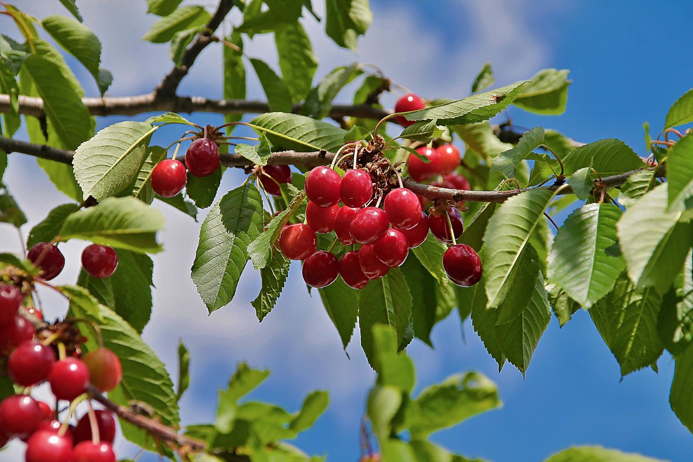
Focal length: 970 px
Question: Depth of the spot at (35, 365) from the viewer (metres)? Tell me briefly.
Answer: Roughly 0.412 m from the viewpoint.

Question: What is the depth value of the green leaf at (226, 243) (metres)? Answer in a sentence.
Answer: I'd estimate 0.577 m.

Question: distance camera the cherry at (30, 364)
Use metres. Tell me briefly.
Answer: About 0.411 m from the camera.

